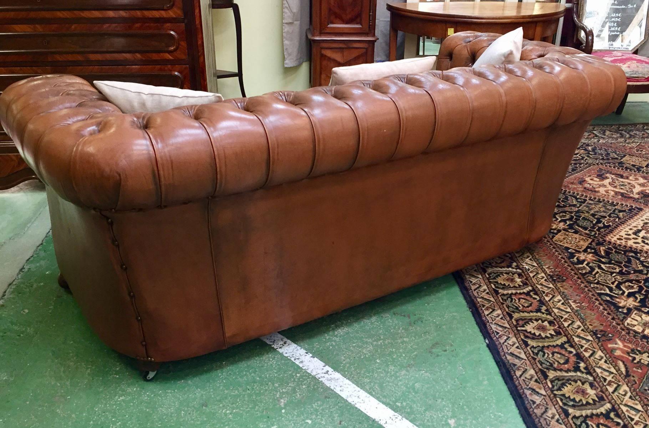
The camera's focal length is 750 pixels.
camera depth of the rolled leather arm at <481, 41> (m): 3.1
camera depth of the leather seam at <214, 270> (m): 2.3
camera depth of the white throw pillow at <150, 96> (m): 2.3
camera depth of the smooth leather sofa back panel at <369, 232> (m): 2.5
